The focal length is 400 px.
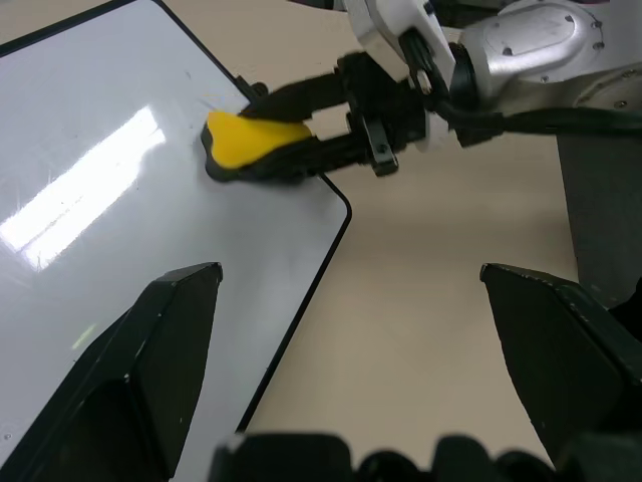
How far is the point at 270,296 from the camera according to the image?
0.222 metres

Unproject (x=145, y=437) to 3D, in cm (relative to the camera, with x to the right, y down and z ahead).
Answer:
(-2.8, 3.2, 6.4)

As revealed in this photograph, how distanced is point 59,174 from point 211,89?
0.107 metres

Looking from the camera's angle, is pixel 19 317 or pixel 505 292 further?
pixel 19 317

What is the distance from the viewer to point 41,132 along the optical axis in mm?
171

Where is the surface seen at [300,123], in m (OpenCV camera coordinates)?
(-0.013, -0.076, 0.252)

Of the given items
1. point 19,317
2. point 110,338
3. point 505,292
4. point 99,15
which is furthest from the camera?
point 99,15

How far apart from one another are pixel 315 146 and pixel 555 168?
27.9 centimetres

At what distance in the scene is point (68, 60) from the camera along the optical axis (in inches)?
7.38

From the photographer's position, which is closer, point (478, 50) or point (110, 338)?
point (110, 338)

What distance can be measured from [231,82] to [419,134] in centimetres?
12.7

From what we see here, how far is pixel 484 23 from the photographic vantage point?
0.667 ft

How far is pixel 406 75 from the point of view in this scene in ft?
0.618

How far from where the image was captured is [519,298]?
87 millimetres

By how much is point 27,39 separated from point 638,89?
11.67 inches

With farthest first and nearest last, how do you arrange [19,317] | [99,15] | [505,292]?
1. [99,15]
2. [19,317]
3. [505,292]

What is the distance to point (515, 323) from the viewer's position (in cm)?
8.8

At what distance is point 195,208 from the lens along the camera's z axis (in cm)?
21.0

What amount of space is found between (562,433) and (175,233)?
17.8 cm

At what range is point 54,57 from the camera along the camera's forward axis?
0.603 feet

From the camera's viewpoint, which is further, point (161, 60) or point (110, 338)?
point (161, 60)

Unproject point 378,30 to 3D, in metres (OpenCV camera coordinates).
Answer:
(0.023, -0.086, 0.159)

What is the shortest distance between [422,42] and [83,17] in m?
0.171
